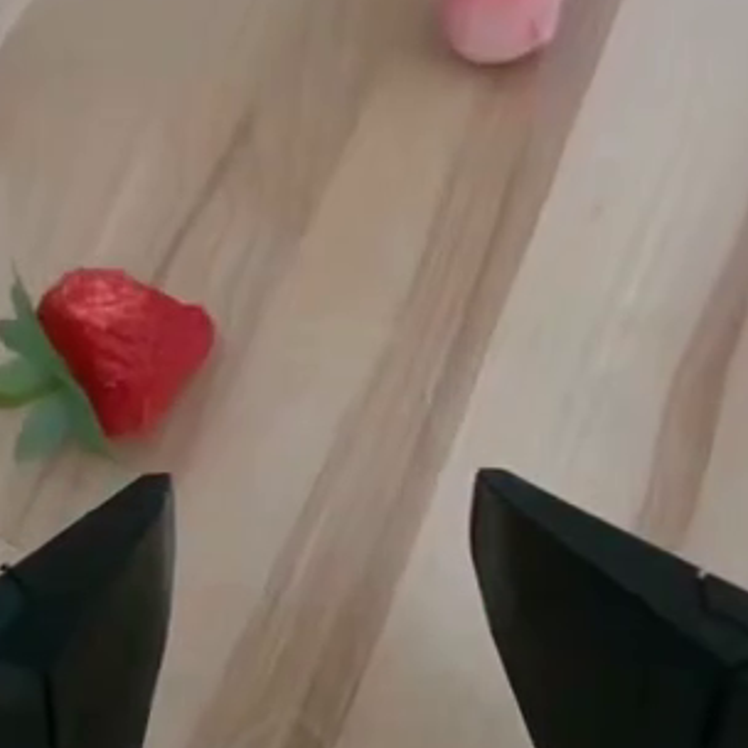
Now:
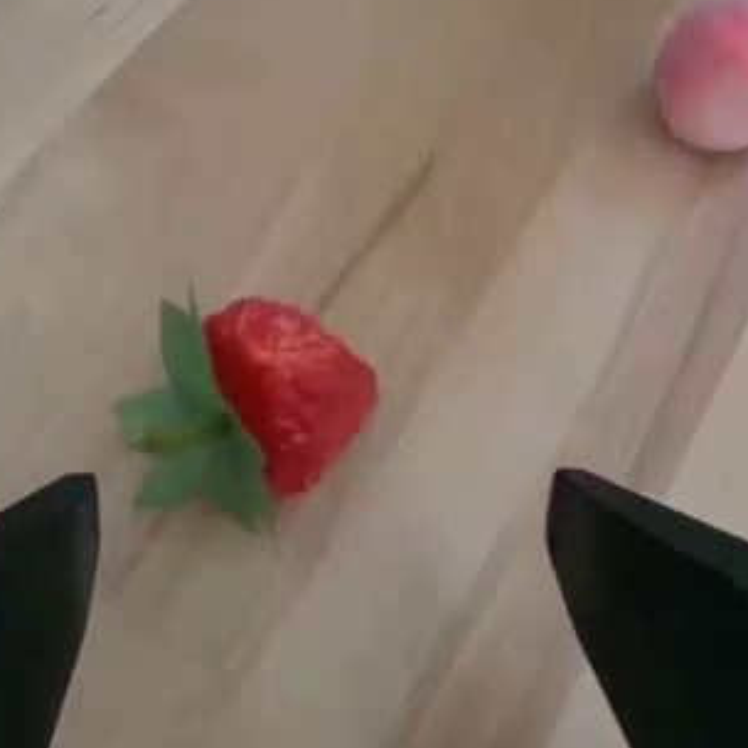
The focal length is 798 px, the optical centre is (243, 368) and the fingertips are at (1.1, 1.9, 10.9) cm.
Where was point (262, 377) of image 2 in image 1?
[84, 333]
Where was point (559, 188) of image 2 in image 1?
[365, 118]
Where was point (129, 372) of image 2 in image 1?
out of view
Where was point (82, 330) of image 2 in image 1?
out of view
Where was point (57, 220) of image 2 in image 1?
out of view
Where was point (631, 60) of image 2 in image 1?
out of view
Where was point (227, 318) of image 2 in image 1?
[58, 289]
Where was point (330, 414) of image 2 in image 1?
[149, 353]
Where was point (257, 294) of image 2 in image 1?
[90, 262]
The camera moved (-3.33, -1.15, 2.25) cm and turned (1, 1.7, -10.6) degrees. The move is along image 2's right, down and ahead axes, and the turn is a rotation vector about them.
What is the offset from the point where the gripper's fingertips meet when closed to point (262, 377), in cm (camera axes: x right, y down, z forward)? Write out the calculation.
Match in image 1: (84, 333)
Lens distortion: small
With the camera's turn undone = (84, 333) rotated by (-1, -1.7, 10.6) degrees = (67, 316)
Disparity in x = 67 − 262 = -195 px
Pixels from centre = 67 − 243 = -176 px
Depth = (focal length × move right − pixels from centre × move ahead) / disparity = (798 × (-3.33) − (-176) × 2.25) / (-195) = (-2657.34 − (-396)) / (-195) = -2261.34 / (-195) = 11.6 cm
Right of the camera = (x − centre x) × depth / focal length = (262 − 243) × 11.6 / 798 = 0.3 cm
Down from the camera = (y − centre y) × depth / focal length = (377 − 368) × 11.6 / 798 = 0.1 cm
Offset = (right, down, depth) − fingertips = (0.3, 0.1, 11.6) − (1.1, 1.9, 10.9) = (-0.8, -1.8, 0.7) cm
Is that point where the fingertips would close? maybe
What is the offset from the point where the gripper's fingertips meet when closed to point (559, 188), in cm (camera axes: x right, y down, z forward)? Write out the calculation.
Match in image 1: (365, 118)
Lens distortion: small
With the camera's turn undone = (365, 118) rotated by (-1, -1.7, 10.6) degrees = (383, 159)
Disparity in x = 383 − 559 = -176 px
Pixels from centre = 383 − 243 = 140 px
Depth = (focal length × move right − pixels from centre × move ahead) / disparity = (798 × (-3.33) − 140 × 2.25) / (-176) = (-2657.34 − 315) / (-176) = -2972.34 / (-176) = 16.9 cm
Right of the camera = (x − centre x) × depth / focal length = (559 − 243) × 16.9 / 798 = 6.7 cm
Down from the camera = (y − centre y) × depth / focal length = (188 − 368) × 16.9 / 798 = -3.8 cm
Offset = (right, down, depth) − fingertips = (6.7, -3.8, 16.9) − (1.1, 1.9, 10.9) = (5.6, -5.7, 6.0) cm
Is that point where the fingertips would close? no
